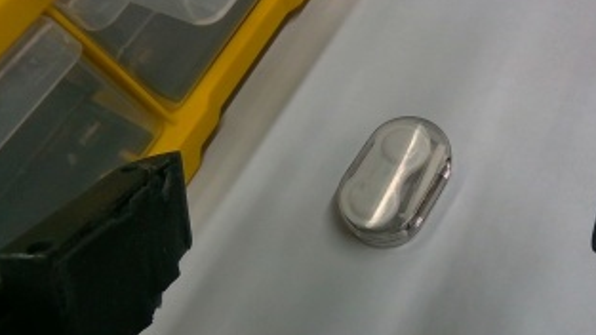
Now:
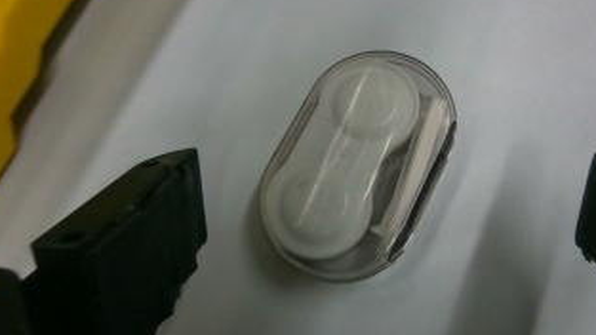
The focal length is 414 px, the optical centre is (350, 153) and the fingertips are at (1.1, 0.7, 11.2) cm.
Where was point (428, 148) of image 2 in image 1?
[433, 170]
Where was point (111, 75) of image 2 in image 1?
[254, 126]
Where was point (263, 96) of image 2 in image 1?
[341, 141]
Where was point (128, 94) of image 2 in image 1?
[263, 137]
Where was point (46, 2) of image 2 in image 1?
[228, 84]
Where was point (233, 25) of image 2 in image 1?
[326, 99]
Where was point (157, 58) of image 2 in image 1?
[280, 117]
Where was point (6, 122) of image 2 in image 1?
[199, 150]
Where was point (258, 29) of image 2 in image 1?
[340, 102]
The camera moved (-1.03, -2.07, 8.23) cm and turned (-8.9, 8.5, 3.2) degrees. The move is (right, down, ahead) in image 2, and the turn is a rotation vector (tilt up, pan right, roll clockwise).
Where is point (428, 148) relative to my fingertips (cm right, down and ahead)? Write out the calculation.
In image 1: (433, 170)
Lens distortion: small
Corrected for the turn = (433, 170) rotated by (8.9, -8.5, -3.2) degrees = (370, 103)
Parallax in x = 370 − 428 = -58 px
Pixels from centre = 370 − 350 = 20 px
Depth = (focal length × move right − pixels from centre × move ahead) ÷ parallax = (414 × (-1.03) − 20 × 8.23) ÷ (-58) = (-426.42 − 164.6) ÷ (-58) = -591.02 ÷ (-58) = 10.2 cm
Right of the camera = (x − centre x) × depth ÷ focal length = (428 − 350) × 10.2 ÷ 414 = 1.9 cm
Down from the camera = (y − centre y) × depth ÷ focal length = (148 − 153) × 10.2 ÷ 414 = -0.1 cm
From the fingertips = (right, down, depth) − fingertips = (1.9, -0.1, 10.2) − (1.1, 0.7, 11.2) = (0.8, -0.8, -1.0) cm
Between the fingers? maybe
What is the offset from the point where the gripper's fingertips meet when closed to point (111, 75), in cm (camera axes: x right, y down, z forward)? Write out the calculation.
In image 1: (254, 126)
Lens distortion: small
Corrected for the turn = (254, 126) rotated by (8.9, -8.5, -3.2) degrees = (180, 65)
Parallax in x = 180 − 111 = 69 px
Pixels from centre = 180 − 350 = -170 px
Depth = (focal length × move right − pixels from centre × move ahead) ÷ parallax = (414 × (-1.03) − (-170) × 8.23) ÷ 69 = (-426.42 − (-1399.1)) ÷ 69 = 972.68 ÷ 69 = 14.1 cm
Right of the camera = (x − centre x) × depth ÷ focal length = (111 − 350) × 14.1 ÷ 414 = -8.1 cm
Down from the camera = (y − centre y) × depth ÷ focal length = (75 − 153) × 14.1 ÷ 414 = -2.7 cm
From the fingertips = (right, down, depth) − fingertips = (-8.1, -2.7, 14.1) − (1.1, 0.7, 11.2) = (-9.2, -3.4, 2.9) cm
Between the fingers? no
